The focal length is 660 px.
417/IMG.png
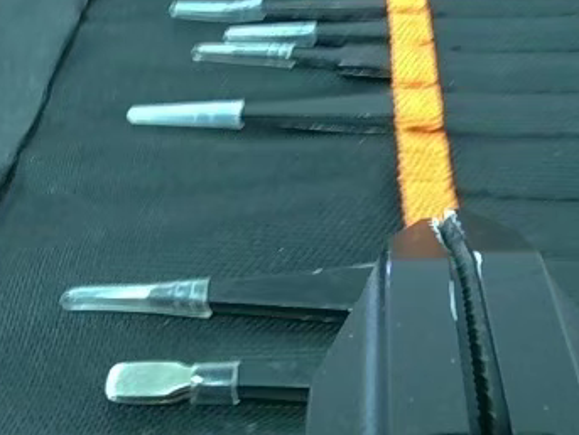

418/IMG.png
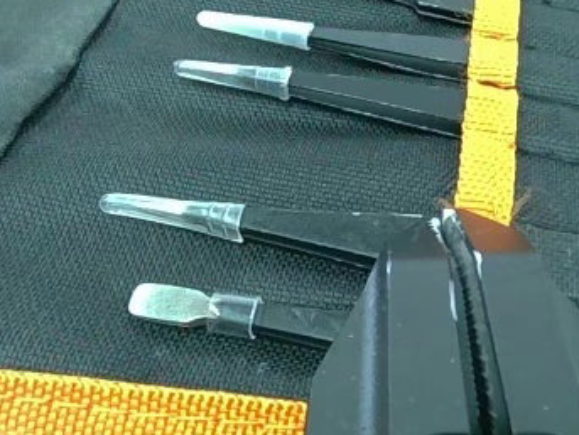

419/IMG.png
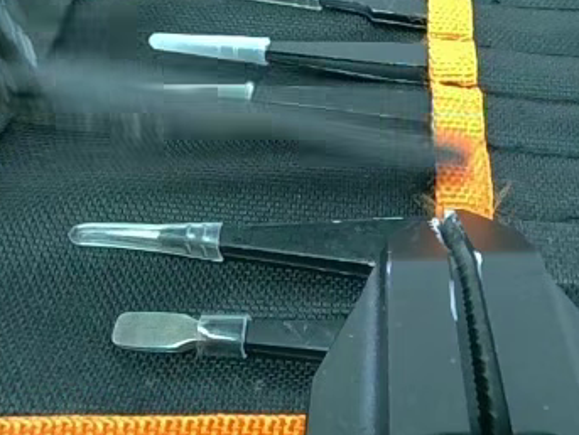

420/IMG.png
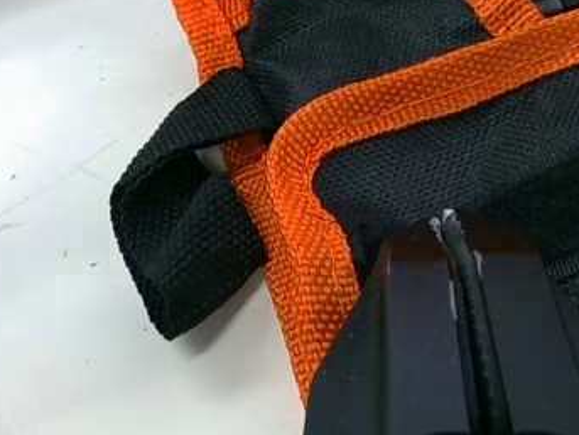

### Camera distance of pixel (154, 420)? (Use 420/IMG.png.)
0.106 m.

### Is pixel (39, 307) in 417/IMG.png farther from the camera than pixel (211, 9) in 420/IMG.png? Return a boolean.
True

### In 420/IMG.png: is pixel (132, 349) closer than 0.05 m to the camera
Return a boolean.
False

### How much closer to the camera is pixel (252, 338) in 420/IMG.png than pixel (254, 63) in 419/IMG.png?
0.051 m.

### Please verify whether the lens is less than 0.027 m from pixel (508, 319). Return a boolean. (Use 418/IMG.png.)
False

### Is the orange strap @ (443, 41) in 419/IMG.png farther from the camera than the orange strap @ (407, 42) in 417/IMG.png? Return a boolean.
False

